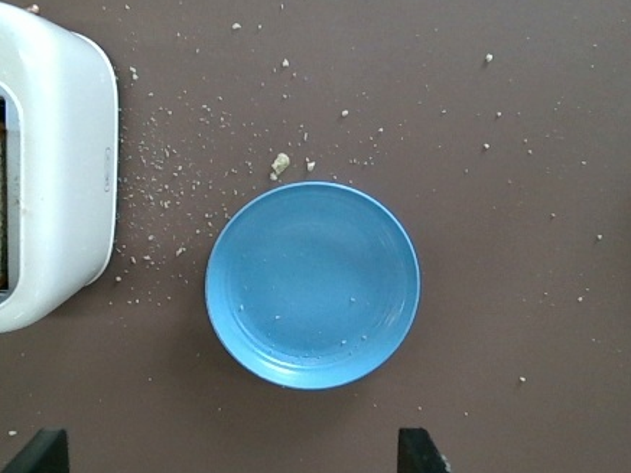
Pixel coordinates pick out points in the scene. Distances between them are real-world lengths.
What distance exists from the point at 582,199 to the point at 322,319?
27.2 centimetres

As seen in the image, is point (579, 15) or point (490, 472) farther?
point (490, 472)

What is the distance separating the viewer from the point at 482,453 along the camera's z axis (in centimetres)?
58.9

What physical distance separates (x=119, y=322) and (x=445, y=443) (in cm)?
35.0

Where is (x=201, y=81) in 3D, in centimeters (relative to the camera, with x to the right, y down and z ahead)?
(-10.3, -14.0, 49.5)

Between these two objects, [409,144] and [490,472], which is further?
[490,472]

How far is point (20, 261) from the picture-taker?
1.148 feet

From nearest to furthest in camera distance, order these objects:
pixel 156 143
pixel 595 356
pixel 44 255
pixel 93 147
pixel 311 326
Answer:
1. pixel 44 255
2. pixel 93 147
3. pixel 156 143
4. pixel 311 326
5. pixel 595 356

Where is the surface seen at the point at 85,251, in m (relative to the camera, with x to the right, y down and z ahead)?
(-0.180, 0.012, 0.424)

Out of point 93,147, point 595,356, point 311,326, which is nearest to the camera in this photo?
point 93,147

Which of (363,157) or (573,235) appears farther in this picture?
(573,235)

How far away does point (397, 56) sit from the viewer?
50.8 centimetres

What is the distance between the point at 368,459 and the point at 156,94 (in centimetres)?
41.6

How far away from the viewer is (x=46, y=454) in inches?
5.13

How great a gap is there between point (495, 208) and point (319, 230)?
0.554 ft

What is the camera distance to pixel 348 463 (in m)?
0.577

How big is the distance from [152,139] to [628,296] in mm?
484

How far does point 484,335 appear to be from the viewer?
1.855 feet

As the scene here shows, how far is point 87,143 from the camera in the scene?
40.4 cm

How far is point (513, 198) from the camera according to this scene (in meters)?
0.543

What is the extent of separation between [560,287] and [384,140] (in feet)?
0.745

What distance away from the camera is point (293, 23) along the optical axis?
49.4cm

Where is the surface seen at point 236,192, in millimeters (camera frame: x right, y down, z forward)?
(-74, -41, 516)
